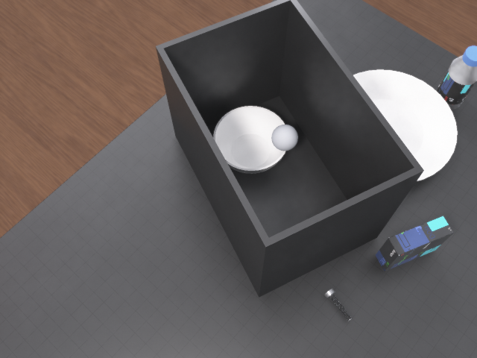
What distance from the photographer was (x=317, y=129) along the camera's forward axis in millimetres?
777

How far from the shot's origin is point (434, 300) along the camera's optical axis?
71.9 cm

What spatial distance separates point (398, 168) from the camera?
1.969 feet

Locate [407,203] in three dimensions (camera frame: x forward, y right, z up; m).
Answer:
(0.786, 0.262, -0.038)

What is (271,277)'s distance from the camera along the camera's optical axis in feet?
2.14

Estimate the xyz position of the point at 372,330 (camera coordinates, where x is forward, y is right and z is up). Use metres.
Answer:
(0.701, 0.185, -0.210)

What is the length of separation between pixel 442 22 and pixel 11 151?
171.9 cm

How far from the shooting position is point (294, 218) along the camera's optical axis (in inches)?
30.41

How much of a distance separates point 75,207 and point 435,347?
56.2 cm

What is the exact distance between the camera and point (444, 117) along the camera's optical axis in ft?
2.73

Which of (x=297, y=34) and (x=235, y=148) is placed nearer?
(x=297, y=34)

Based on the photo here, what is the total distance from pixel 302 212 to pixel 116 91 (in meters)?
1.30

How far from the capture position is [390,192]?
1.891 feet

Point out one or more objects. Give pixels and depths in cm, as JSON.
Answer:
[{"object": "box", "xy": [414, 243], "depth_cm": 67.8}, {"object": "ball", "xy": [285, 137], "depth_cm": 74.2}]

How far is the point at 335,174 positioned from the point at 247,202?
28.1cm

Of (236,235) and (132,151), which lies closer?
(236,235)

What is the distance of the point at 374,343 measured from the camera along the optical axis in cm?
69.3
